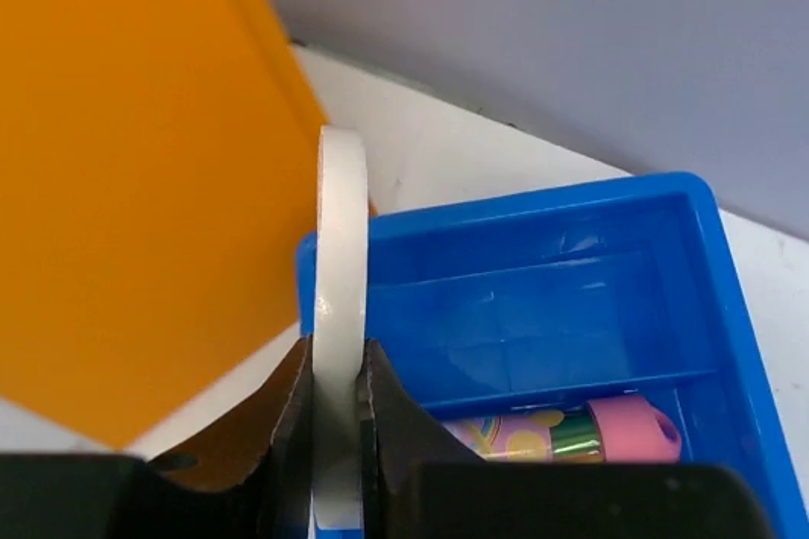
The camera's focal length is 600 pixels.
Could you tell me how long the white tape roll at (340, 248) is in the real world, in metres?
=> about 0.09 m
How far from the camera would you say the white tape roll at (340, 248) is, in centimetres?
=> about 12 cm
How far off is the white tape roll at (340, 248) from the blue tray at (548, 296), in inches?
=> about 10 in
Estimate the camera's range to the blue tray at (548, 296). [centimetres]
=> about 35 cm
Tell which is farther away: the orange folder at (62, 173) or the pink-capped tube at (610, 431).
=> the pink-capped tube
